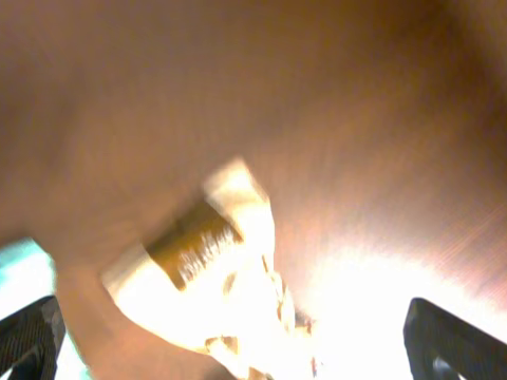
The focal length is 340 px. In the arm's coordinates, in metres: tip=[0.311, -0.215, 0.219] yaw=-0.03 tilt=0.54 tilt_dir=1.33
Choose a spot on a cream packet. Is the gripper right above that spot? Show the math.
Cream packet: pixel (207, 265)
Going straight down, the gripper lands at: (206, 254)
Offset right in the image ≈ 0.001 m
Offset up in the image ≈ -0.008 m
Image right, in the arm's axes = (cos(yaw), sin(yaw)) = (cos(-0.03), sin(-0.03)) = (1.000, -0.030)
Image up, in the arm's axes = (-sin(yaw), cos(yaw)) = (0.030, 1.000)
Move = offset right * image right + offset up * image up = 0.001 * (1.000, -0.030) + (-0.008) * (0.030, 1.000) = (0.001, -0.008) m
Target = tip + move = (0.311, -0.215) + (0.001, -0.008) = (0.312, -0.223) m
Length of the move = sqrt(0.001^2 + (-0.008)^2) = 0.008 m
Lined up (within 0.02 m)? 0.008 < 0.02, so yes
